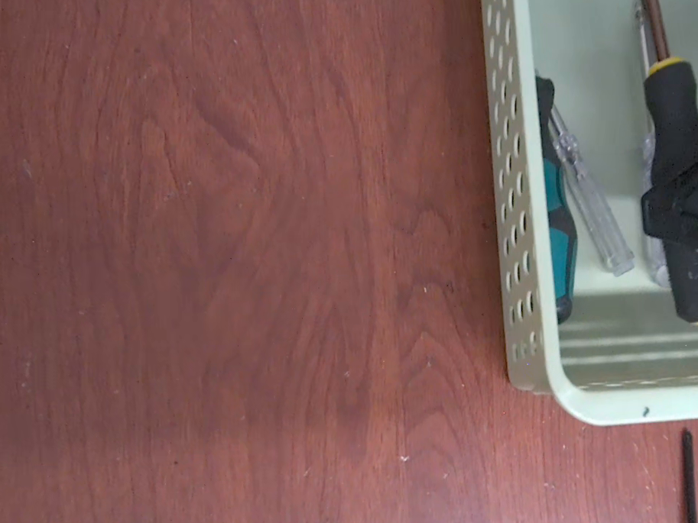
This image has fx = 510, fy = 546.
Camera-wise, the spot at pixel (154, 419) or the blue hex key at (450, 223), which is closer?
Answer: Blue hex key not visible.
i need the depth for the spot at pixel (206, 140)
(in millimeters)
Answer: 265
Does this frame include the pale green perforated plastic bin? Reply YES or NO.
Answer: YES.
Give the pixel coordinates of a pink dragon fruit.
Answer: Not in the image.
